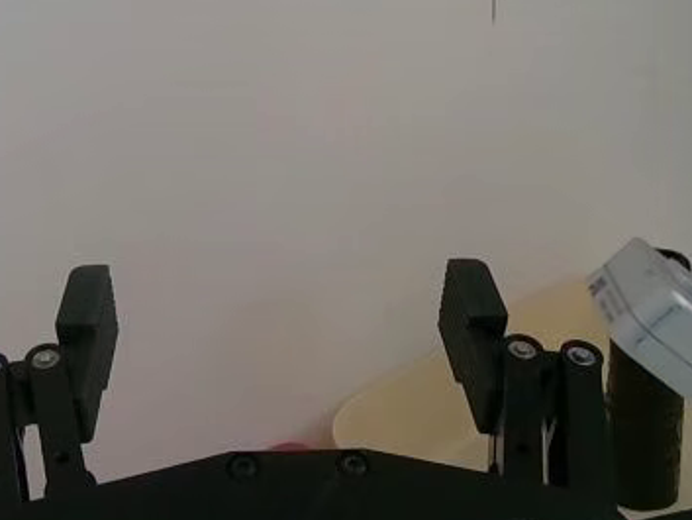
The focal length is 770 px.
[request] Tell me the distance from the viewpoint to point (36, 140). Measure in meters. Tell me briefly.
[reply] From the lens, point (36, 140) is about 0.356 m away.
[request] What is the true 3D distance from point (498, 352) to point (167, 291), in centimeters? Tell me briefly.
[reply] As the crow flies, point (498, 352) to point (167, 291) is 30.2 cm.
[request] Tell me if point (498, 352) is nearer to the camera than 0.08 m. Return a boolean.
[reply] false
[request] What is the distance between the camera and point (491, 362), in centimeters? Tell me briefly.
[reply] The camera is separated from point (491, 362) by 16.2 cm.
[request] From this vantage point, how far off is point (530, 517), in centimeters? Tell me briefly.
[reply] From the lens, point (530, 517) is about 11.6 cm away.
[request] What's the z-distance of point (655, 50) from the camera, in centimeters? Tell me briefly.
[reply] In camera coordinates, point (655, 50) has a depth of 73.4 cm.
